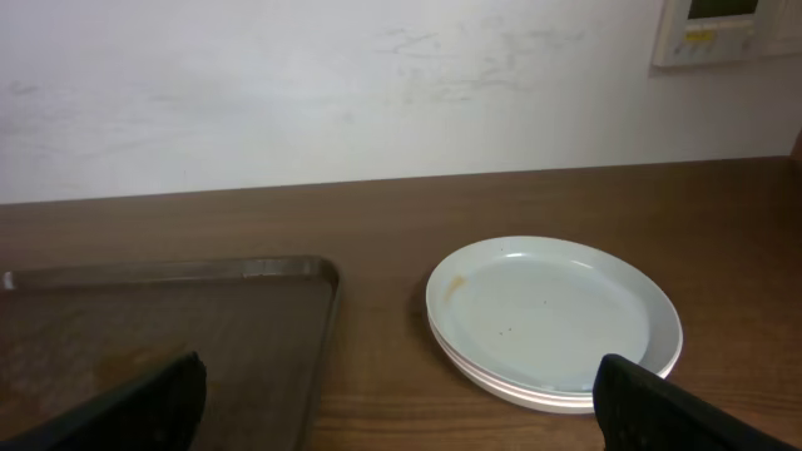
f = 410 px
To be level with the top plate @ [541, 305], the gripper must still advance 8.4 inches.
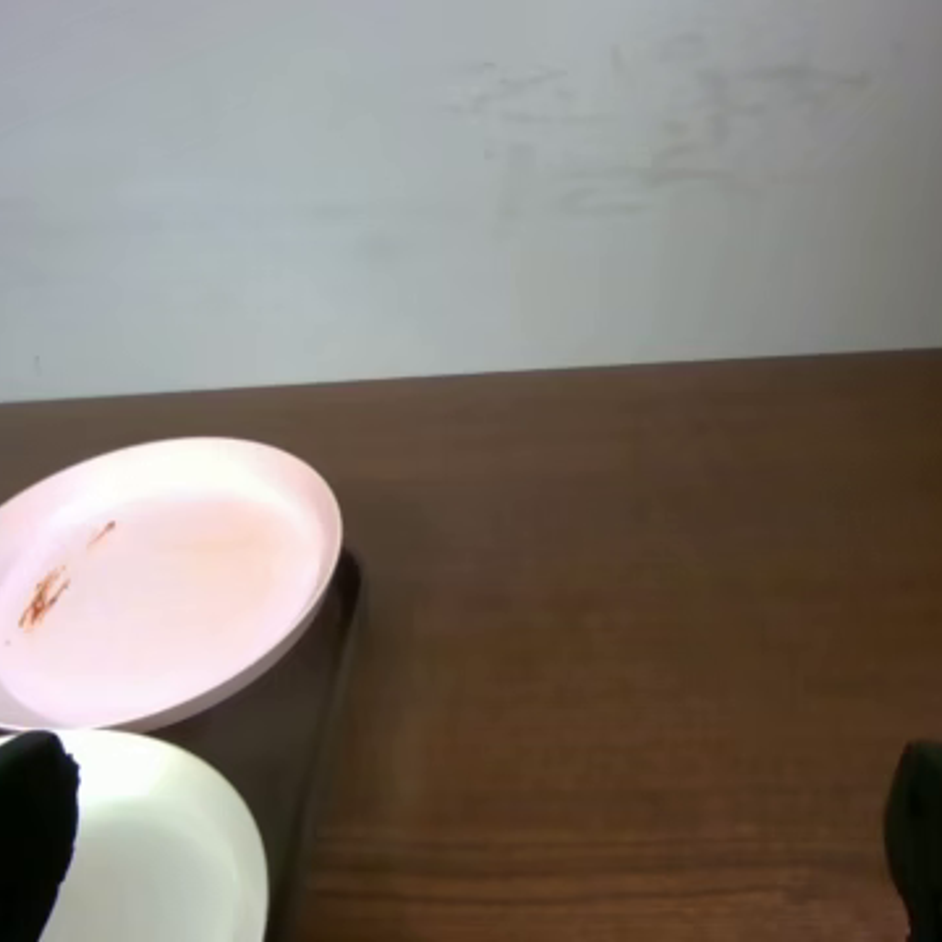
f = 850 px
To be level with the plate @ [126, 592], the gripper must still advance 10.5 inches.
